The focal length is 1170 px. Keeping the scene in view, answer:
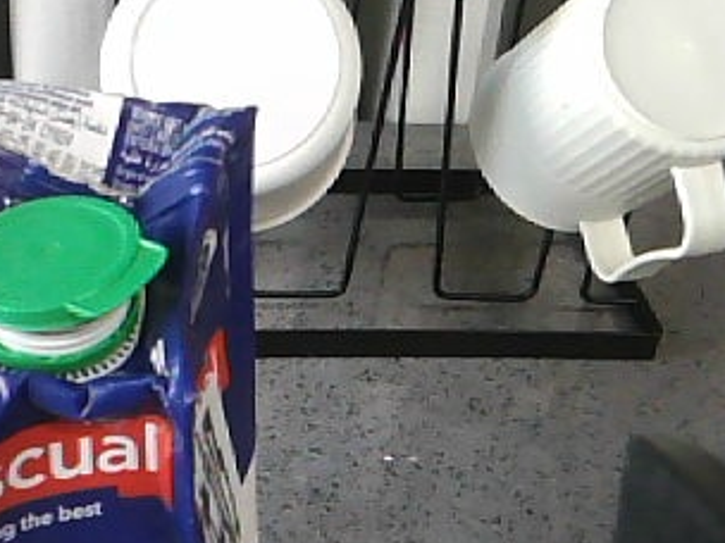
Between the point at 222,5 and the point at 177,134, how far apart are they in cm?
16.0

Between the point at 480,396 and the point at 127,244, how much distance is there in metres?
0.293

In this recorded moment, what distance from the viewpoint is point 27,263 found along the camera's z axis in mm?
187

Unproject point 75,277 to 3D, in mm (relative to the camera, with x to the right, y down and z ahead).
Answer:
(-46, 1, 184)

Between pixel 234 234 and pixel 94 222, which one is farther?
pixel 234 234

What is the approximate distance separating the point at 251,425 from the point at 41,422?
0.054 metres

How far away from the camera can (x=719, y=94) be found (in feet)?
1.286

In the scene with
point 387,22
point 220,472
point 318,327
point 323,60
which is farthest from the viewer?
point 387,22

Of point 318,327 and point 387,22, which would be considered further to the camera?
point 387,22

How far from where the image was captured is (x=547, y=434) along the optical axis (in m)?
0.451

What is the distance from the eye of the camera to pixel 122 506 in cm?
19.8

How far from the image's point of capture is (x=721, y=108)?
0.391 metres

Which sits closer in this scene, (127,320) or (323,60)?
(127,320)

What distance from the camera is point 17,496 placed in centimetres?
19.1

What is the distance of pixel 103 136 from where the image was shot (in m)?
0.220

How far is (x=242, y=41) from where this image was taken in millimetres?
373

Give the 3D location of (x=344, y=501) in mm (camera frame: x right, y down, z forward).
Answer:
(-6, 80, 413)

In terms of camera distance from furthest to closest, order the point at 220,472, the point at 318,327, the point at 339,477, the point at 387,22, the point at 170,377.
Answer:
1. the point at 387,22
2. the point at 318,327
3. the point at 339,477
4. the point at 220,472
5. the point at 170,377

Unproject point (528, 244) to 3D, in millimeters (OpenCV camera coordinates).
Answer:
(77, -13, 552)

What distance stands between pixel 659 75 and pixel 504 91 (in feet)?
0.221

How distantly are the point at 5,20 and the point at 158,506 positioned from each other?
1.510 feet

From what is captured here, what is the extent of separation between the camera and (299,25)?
37.3 cm

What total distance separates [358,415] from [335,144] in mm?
119
